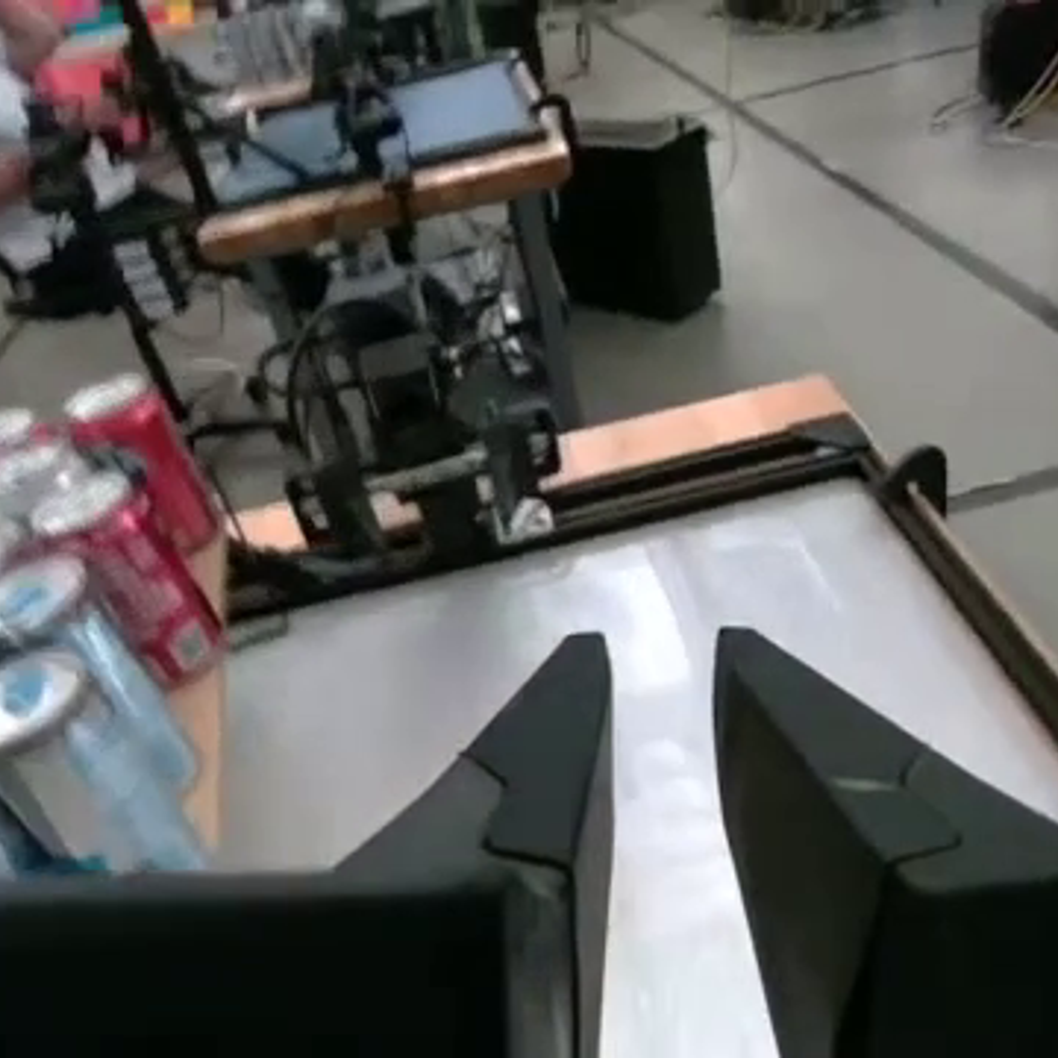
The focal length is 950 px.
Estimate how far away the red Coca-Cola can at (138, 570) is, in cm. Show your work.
Actual size ≈ 13.0 cm
Endpoints: (69, 489), (216, 661)
Apparent size = √((216 - 69)² + (661 - 489)²) = 226 px
Distance from the camera = focal length · actual size / apparent size = 950 · 13.0 / 226 = 54.6 cm
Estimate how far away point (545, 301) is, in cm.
225.0
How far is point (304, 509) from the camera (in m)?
0.638
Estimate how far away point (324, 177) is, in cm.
203.1
